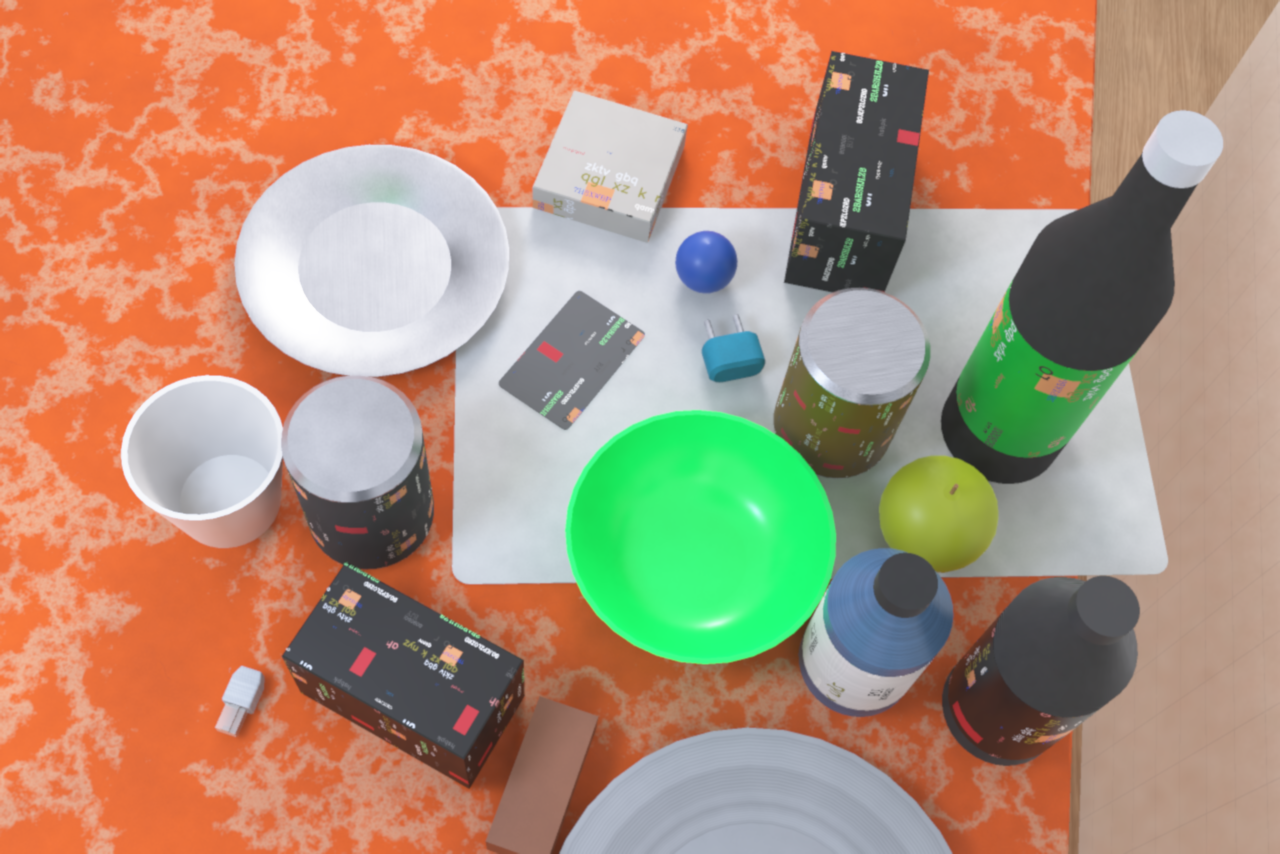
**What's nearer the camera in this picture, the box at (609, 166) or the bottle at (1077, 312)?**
The bottle

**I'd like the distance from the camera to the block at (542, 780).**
Approx. 800 millimeters

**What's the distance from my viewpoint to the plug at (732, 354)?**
Approx. 921 millimeters

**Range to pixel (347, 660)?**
Approx. 773 millimeters

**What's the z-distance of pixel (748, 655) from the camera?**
Approx. 813 millimeters

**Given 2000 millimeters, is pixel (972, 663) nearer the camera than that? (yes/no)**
Yes

